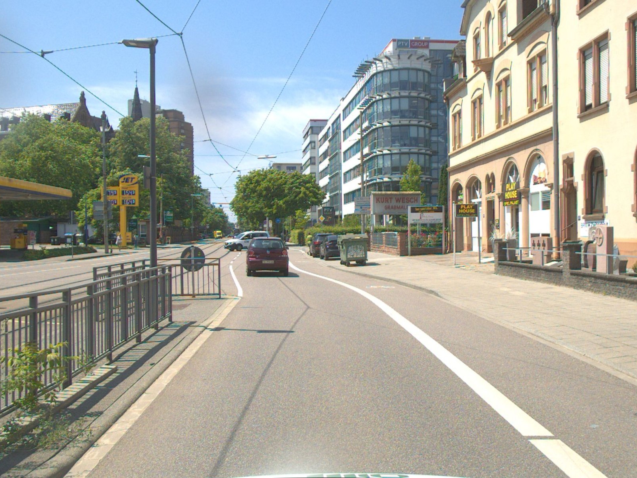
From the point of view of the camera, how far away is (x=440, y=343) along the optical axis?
9.03 m

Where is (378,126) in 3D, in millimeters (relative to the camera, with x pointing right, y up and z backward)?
(7082, 12681, -75771)

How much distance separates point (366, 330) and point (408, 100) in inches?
2641

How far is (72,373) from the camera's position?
5.93 meters

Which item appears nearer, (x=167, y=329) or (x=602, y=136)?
(x=167, y=329)

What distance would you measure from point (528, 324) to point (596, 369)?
3668mm

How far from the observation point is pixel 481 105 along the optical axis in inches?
1312

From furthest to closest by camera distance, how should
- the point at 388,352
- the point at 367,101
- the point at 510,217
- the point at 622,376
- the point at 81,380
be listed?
the point at 367,101 → the point at 510,217 → the point at 388,352 → the point at 622,376 → the point at 81,380

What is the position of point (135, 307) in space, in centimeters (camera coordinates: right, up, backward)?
(-251, -90, -885)

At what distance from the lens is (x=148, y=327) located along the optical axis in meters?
9.49

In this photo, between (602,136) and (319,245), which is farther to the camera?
(319,245)

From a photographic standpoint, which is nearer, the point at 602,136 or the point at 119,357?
the point at 119,357

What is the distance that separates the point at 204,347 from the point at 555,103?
1924cm

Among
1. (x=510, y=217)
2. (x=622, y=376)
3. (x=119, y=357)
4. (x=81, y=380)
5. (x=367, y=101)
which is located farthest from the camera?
(x=367, y=101)

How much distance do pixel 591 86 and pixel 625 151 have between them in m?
3.29

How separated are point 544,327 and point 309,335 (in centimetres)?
393

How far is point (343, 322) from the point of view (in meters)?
11.1

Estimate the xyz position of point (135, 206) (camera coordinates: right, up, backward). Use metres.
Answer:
(-20.89, 3.59, -73.52)

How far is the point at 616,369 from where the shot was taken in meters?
7.36

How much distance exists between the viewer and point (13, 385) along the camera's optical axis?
4.07m

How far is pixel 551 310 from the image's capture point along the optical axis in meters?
12.3

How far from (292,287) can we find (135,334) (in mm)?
10048

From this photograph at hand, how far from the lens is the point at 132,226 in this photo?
80114 millimetres
